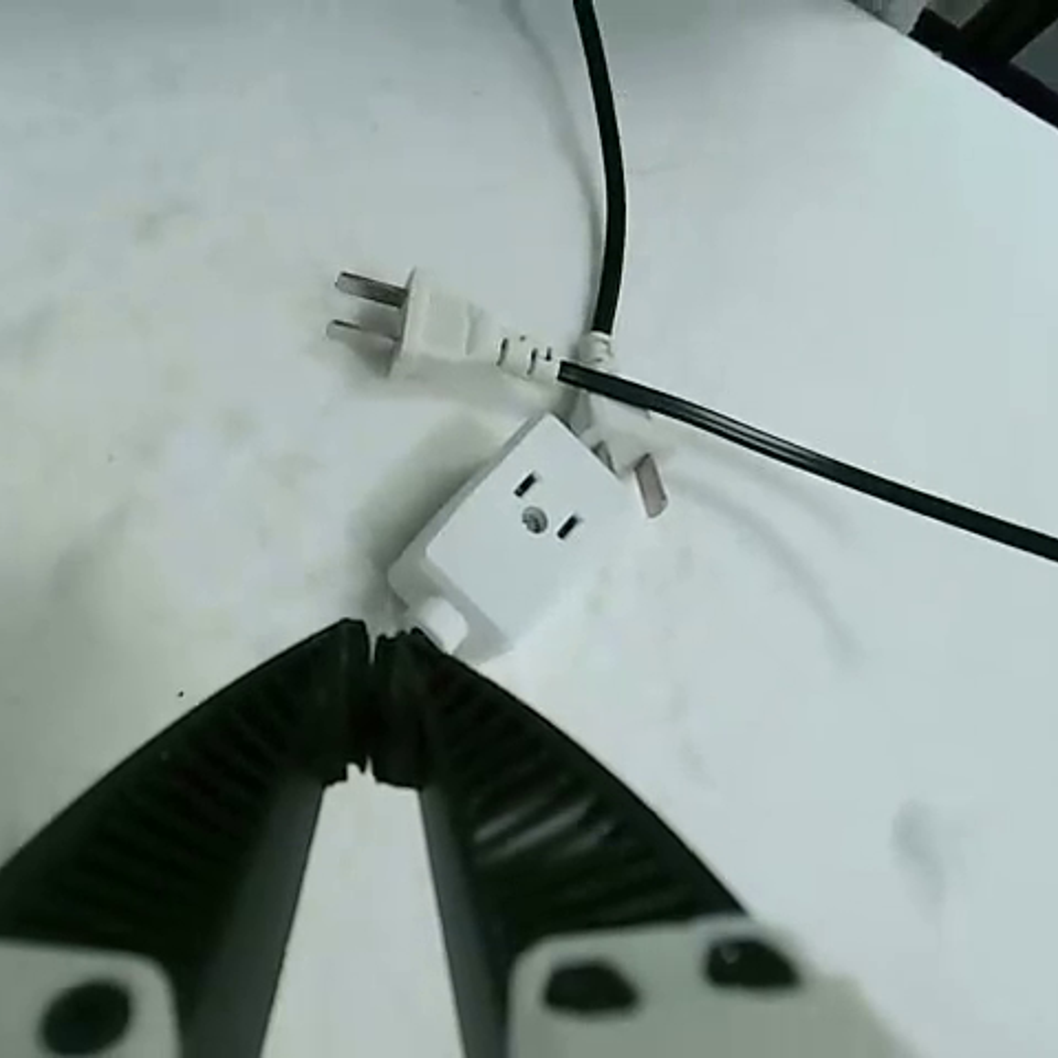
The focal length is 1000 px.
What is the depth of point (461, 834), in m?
0.098
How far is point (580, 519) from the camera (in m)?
0.199
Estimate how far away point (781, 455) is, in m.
0.240
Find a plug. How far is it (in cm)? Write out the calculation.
Pixel: (534, 523)
Endpoints: (457, 494), (563, 597)
Apparent span = √((563 - 457)² + (597 - 494)²) = 148 px
Physical span ≈ 2.8 cm
Distance = focal length · physical span / apparent span = 1000 · 2.8 / 148 = 18.9 cm
